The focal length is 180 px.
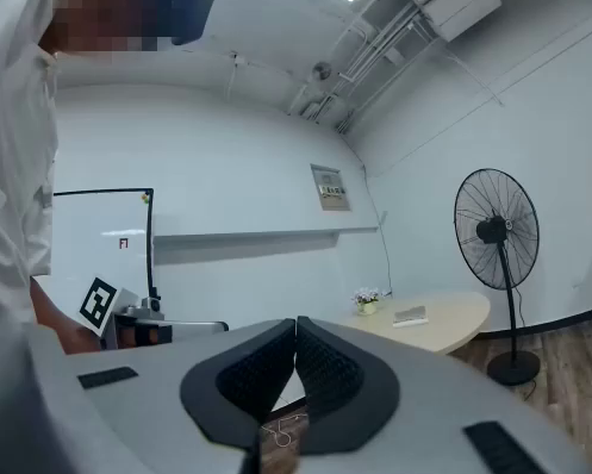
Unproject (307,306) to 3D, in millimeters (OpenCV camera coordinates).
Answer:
(105, 624, 1547)

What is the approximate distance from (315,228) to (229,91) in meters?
1.719

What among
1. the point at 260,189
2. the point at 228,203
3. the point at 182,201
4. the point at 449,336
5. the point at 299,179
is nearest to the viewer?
the point at 449,336

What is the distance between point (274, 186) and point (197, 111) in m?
1.113

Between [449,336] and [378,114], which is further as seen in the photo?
[378,114]

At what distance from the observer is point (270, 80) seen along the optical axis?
1.639m

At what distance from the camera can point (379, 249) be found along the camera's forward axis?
217.0 centimetres

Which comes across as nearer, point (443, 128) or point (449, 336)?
point (449, 336)

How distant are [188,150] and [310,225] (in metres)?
1.240

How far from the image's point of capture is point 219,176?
4.412 ft

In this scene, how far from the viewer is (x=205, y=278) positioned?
48.44 inches

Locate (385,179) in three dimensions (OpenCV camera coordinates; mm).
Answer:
(1180, -761, 2156)

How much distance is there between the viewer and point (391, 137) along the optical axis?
198.7 cm

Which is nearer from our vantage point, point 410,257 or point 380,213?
point 410,257

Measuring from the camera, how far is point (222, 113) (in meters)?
1.560

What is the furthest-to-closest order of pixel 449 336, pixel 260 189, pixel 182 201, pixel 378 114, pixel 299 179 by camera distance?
pixel 378 114 > pixel 299 179 > pixel 260 189 > pixel 182 201 > pixel 449 336

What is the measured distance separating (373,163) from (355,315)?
202.9 cm

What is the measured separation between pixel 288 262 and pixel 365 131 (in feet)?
7.219

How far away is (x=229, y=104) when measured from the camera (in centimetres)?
164.5

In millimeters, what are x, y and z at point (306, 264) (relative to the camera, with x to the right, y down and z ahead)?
(100, 264, 1676)

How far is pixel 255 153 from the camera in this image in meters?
1.598

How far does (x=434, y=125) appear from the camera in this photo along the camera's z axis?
150.0 cm

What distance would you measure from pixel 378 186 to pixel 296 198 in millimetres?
1315
